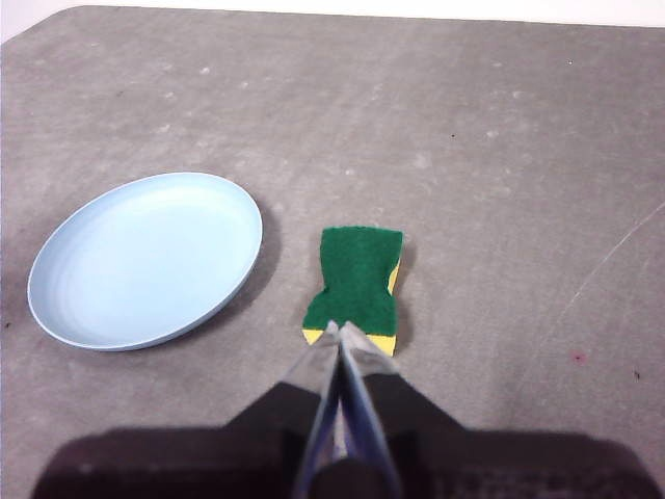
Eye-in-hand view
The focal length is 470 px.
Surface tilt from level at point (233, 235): 18 deg
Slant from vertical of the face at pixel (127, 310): 87 deg
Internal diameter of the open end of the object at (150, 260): 7.4 in
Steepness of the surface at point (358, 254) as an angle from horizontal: 9 deg
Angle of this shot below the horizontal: 48 deg
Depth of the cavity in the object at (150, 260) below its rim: 0.8 in
